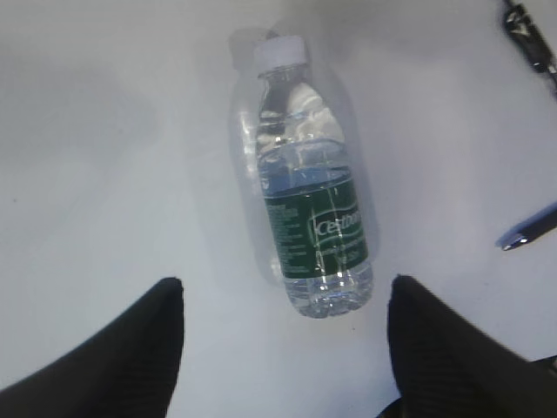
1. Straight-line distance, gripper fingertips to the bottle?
0.140 meters.
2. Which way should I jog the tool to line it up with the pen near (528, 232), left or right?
Right.
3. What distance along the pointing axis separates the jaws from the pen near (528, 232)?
0.187 meters.
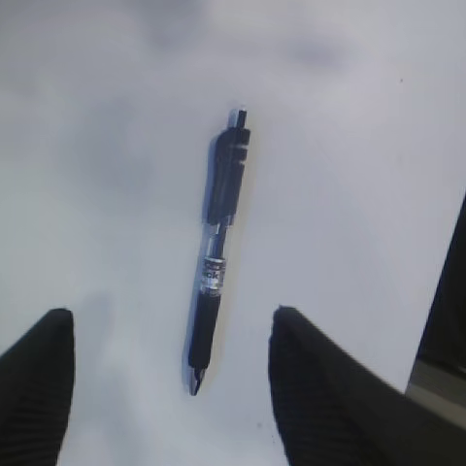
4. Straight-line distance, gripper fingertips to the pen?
0.132 meters.
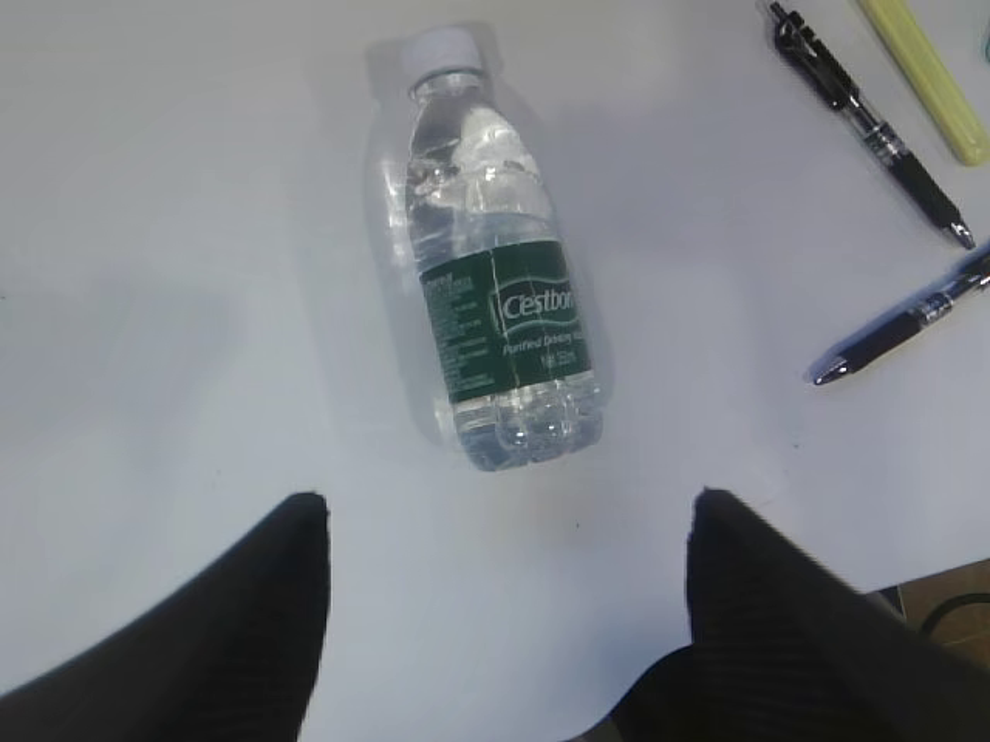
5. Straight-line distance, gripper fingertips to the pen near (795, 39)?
0.318 meters.
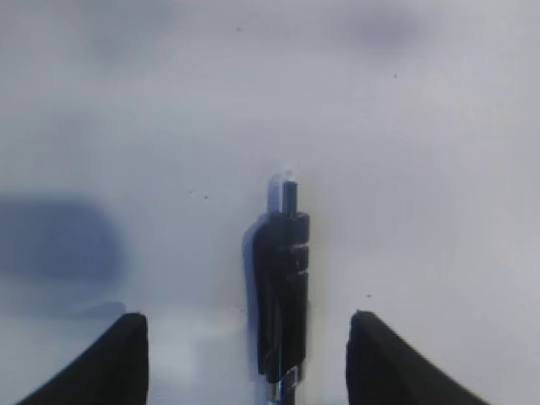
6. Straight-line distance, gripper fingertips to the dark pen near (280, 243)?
0.029 meters.
